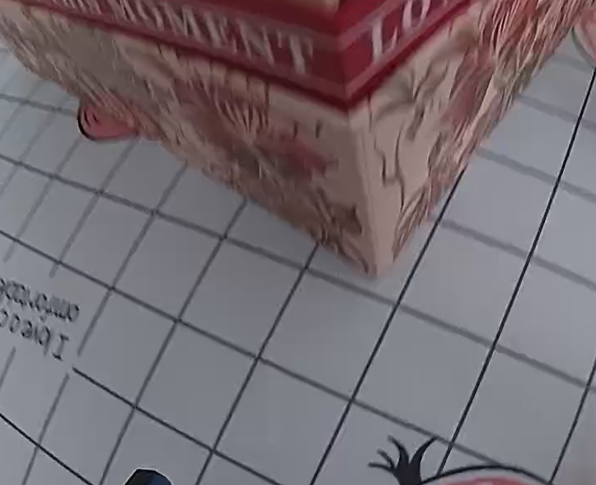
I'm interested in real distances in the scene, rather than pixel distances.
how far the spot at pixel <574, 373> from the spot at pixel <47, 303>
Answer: Best guess: 17.1 centimeters.
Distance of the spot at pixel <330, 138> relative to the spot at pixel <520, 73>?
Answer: About 8.6 centimeters apart.
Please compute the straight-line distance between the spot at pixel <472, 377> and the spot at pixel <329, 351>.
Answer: That's roughly 3.9 centimeters.
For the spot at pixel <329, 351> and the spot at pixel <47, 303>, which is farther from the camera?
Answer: I think the spot at pixel <47, 303>.
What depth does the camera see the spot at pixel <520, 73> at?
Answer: I'd say 14.1 centimeters.
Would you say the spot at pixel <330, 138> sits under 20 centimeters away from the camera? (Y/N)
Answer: Y
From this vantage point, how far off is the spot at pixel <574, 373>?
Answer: The camera is 11.8 centimeters from the spot at pixel <574, 373>.
